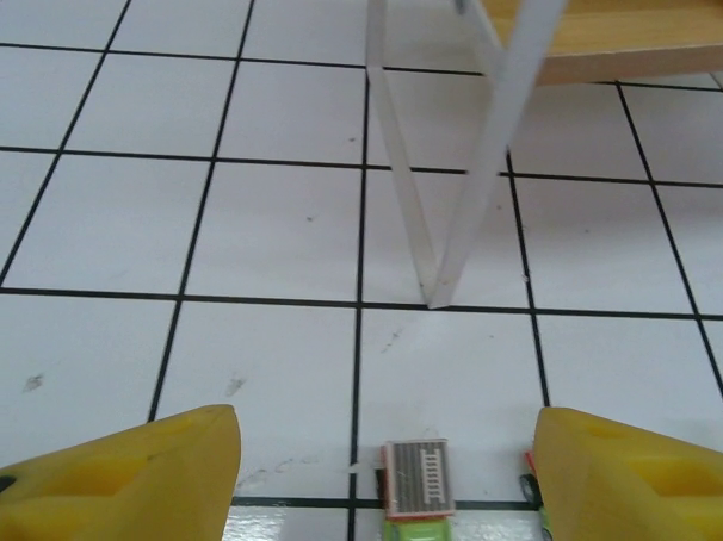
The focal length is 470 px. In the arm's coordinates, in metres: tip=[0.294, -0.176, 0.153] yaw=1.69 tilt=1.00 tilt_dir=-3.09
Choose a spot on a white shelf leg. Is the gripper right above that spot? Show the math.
White shelf leg: at (544, 5)
Where the gripper would land: (353, 489)
Gap right in the picture ≈ 0.036 m
Gap up in the picture ≈ 0.093 m
Picture right, in the arm's axes = (cos(yaw), sin(yaw)) = (cos(1.69), sin(1.69)) = (-0.119, 0.993)
Picture up, in the arm's axes = (-sin(yaw), cos(yaw)) = (-0.993, -0.119)
Move = gap right × picture right + gap up × picture up = 0.036 × (-0.119, 0.993) + 0.093 × (-0.993, -0.119) = (-0.097, 0.025) m
Goal = tip + move = (0.294, -0.176) + (-0.097, 0.025) = (0.197, -0.151) m
Distance to move = √((-0.097)² + 0.025²) = 0.100 m
Lined up (within 0.02 m)? 0.100 ≥ 0.02, so no
